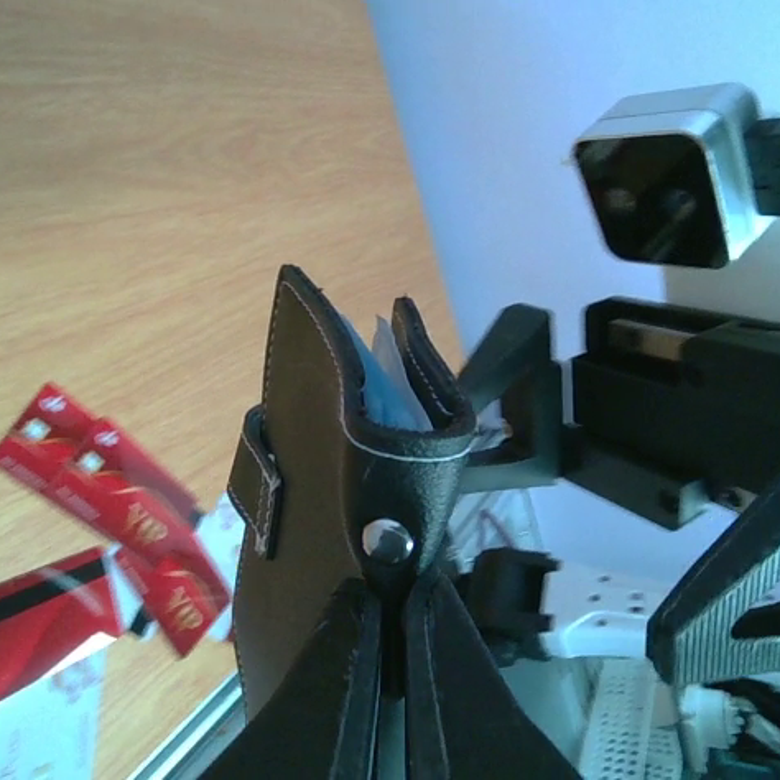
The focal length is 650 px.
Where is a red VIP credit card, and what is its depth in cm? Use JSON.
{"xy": [18, 631], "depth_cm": 32.3}
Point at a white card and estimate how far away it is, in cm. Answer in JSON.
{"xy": [40, 729], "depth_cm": 32.5}
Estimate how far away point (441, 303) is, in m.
0.738
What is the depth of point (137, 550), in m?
0.384
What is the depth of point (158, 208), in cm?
42.8
